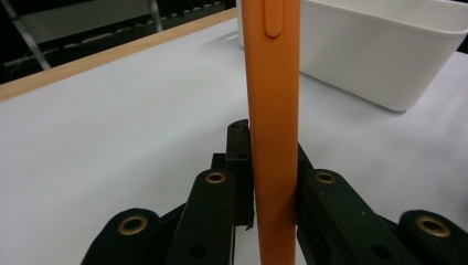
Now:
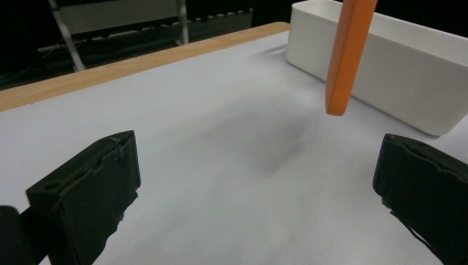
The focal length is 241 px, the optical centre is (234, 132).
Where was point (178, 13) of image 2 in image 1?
[149, 11]
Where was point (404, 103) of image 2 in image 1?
[363, 78]
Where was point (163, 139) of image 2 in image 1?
[88, 149]
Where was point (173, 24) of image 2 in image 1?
[148, 23]
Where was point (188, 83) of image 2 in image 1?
[127, 82]
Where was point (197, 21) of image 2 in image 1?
[172, 17]
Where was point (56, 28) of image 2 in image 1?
[21, 38]
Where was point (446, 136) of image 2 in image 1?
[412, 110]
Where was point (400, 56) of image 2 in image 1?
[350, 25]
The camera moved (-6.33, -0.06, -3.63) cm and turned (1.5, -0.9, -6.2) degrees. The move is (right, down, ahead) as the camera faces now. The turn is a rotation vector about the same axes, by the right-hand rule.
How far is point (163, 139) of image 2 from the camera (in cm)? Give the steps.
Match in image 1: (88, 149)
Lens distortion: small
With the camera's turn undone = (88, 149) rotated by (-1.5, 0.9, 6.2) degrees = (92, 140)
Parallax in x = 92 - 163 = -71 px
Pixels from centre = 92 - 234 = -142 px
Depth = (focal length * move right - pixels from centre * move ahead) / parallax = (241 * (-6.33) - (-142) * (-3.63)) / (-71) = (-1525.53 - 515.46) / (-71) = -2040.99 / (-71) = 28.7 cm
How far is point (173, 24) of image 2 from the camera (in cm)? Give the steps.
Match in image 1: (148, 23)
Lens distortion: small
With the camera's turn undone = (148, 23) rotated by (-1.5, 0.9, 6.2) degrees = (165, 23)
Parallax in x = 165 - 173 = -8 px, too small to triangulate
Depth by eye: about 216.5 cm
